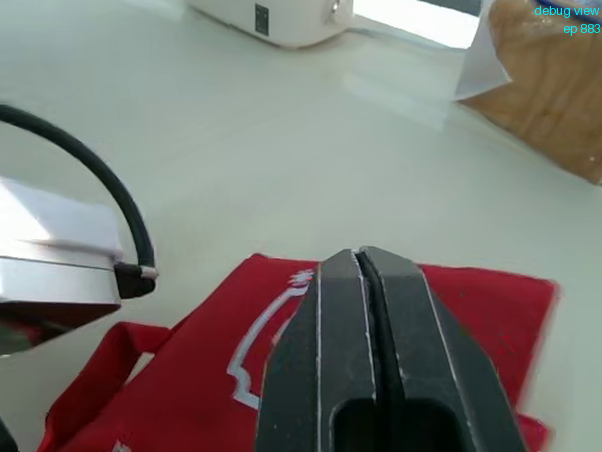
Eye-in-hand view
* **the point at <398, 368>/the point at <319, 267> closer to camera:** The point at <398, 368>
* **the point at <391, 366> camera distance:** 2.4 inches
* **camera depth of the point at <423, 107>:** 18.6 inches
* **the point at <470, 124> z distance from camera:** 18.0 inches
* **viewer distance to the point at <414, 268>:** 3.1 inches
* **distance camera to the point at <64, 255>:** 5.1 inches
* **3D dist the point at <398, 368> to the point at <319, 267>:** 1.0 inches
